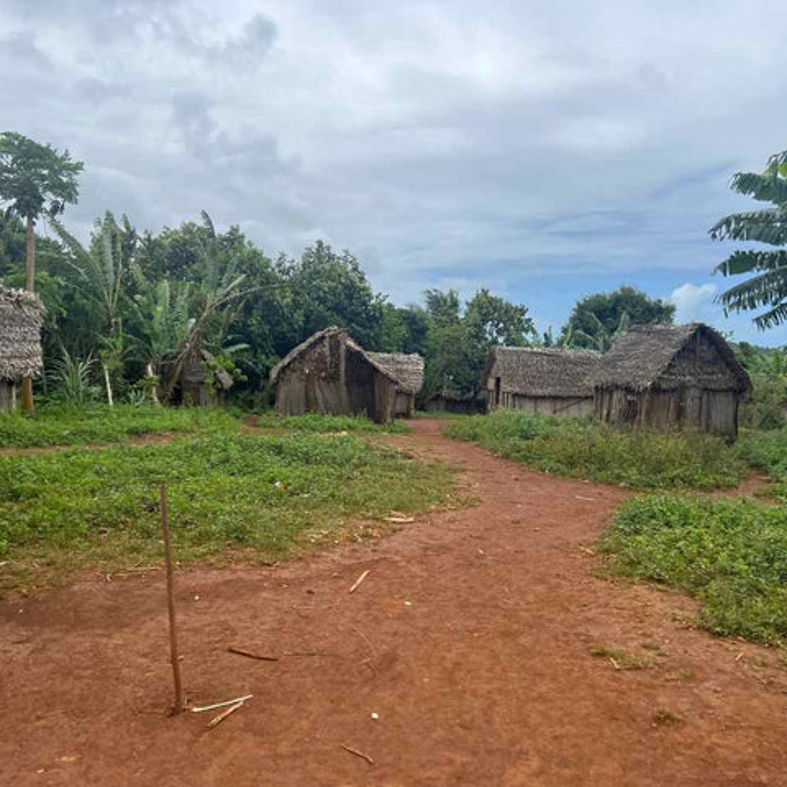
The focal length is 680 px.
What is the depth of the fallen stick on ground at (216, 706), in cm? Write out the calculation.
Endpoints: (190, 712), (252, 698)
Real span ≈ 37.5 cm
Apparent span = √((252 − 190)² + (712 − 698)²) = 64 px
Depth = focal length × real span / apparent span = 680 × 37.5 / 64 = 398.4 cm
